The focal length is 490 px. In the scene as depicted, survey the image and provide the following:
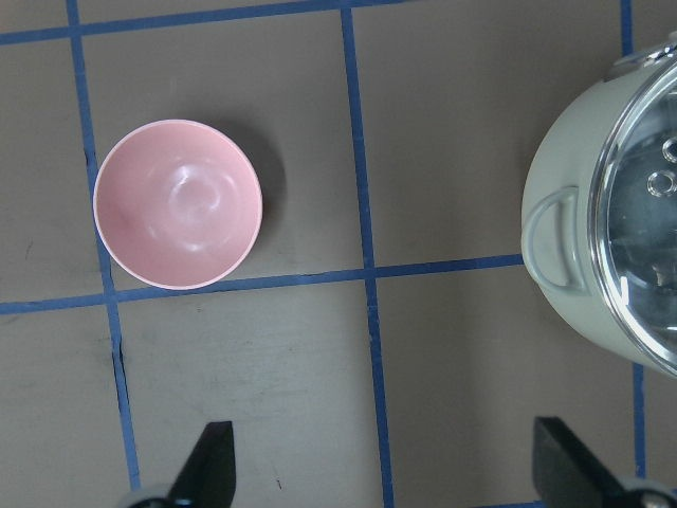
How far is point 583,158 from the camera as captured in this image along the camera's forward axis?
32.0 centimetres

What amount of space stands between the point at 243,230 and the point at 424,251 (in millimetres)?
162

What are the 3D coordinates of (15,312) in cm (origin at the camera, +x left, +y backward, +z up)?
(30.6, -45.5, -5.6)

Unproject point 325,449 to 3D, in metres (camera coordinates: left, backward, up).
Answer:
(0.017, -0.463, -0.185)

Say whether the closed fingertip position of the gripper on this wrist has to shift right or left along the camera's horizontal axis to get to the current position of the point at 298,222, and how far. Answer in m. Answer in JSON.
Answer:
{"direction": "left", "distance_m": 0.052}

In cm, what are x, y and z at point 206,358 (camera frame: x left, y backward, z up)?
(12.7, -45.7, -9.8)

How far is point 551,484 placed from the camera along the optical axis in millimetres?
132

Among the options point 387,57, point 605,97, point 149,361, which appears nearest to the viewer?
point 605,97

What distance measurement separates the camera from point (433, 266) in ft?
1.463

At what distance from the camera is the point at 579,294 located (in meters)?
0.331

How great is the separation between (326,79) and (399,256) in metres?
0.170

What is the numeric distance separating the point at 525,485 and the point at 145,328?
15.23 inches

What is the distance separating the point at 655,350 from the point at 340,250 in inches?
9.90

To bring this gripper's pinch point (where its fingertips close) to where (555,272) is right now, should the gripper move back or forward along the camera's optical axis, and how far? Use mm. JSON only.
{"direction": "forward", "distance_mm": 186}

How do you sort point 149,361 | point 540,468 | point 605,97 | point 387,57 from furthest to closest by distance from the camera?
1. point 149,361
2. point 387,57
3. point 605,97
4. point 540,468

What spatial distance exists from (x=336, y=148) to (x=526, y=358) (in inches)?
10.20

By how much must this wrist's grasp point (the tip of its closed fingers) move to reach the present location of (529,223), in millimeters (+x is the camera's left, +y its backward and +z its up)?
(-113, -167, 78)

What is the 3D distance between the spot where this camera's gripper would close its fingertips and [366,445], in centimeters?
32.5

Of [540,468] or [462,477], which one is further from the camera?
[462,477]

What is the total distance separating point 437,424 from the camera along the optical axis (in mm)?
459

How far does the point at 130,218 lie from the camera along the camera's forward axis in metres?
0.423

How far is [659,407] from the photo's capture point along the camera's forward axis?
1.489ft

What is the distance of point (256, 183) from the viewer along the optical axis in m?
0.389

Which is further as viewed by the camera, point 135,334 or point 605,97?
point 135,334

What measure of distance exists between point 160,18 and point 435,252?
0.320 meters

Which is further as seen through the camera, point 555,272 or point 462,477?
point 462,477

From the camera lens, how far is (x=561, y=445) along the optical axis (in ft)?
0.415
